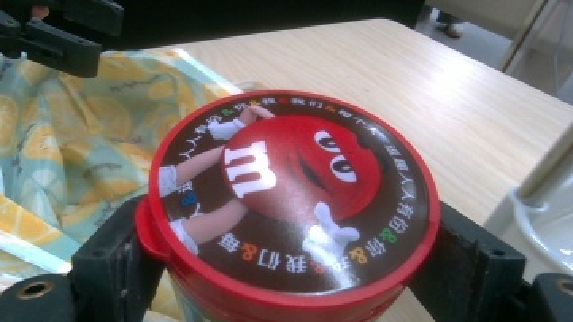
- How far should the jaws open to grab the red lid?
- I'd say 61 millimeters.
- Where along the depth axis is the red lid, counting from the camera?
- Looks like 71 millimeters.
